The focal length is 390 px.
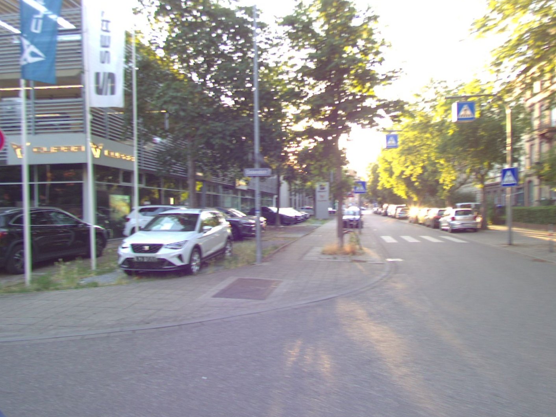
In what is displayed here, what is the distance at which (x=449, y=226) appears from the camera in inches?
935

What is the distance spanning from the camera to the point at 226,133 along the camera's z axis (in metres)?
11.8

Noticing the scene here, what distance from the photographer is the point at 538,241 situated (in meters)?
16.3

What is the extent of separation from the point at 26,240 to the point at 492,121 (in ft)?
77.4

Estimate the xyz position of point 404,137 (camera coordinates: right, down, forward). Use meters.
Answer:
(11.07, -6.03, 33.68)

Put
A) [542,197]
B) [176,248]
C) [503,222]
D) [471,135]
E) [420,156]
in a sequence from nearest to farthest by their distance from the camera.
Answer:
[176,248] → [471,135] → [503,222] → [420,156] → [542,197]

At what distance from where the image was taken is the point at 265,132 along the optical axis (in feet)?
41.7

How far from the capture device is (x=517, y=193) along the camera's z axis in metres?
43.0

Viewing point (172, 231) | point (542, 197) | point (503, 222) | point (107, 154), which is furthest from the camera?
point (542, 197)

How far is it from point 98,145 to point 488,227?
22.7m

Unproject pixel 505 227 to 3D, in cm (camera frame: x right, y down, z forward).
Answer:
(1573, 130, 2646)

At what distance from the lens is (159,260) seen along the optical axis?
28.3 ft

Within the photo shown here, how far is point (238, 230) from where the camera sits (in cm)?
1795

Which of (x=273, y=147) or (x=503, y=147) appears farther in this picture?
(x=503, y=147)

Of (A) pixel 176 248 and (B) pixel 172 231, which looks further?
(B) pixel 172 231

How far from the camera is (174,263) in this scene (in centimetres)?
866

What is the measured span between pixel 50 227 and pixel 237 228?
817 cm

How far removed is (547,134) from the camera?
34.3m

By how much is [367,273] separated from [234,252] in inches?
208

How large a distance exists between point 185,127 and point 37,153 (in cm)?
653

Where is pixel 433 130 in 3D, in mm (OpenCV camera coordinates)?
(12410, -6071, 30804)

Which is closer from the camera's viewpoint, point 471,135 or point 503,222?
point 471,135

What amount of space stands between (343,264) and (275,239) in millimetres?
8953
